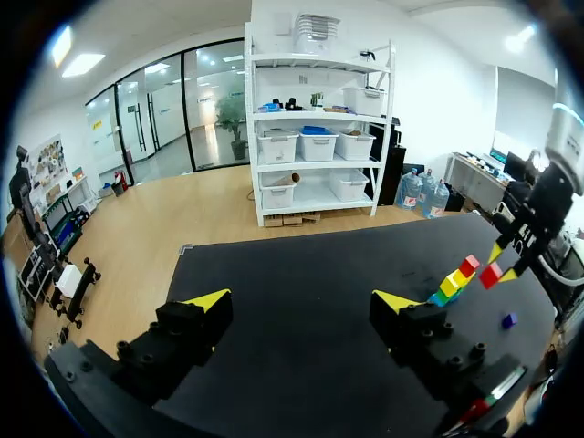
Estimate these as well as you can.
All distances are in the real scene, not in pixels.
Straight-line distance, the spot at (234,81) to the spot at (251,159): 6.1 feet.
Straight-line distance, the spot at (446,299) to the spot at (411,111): 7.2 feet.
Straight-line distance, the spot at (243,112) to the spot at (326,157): 6.1 feet.
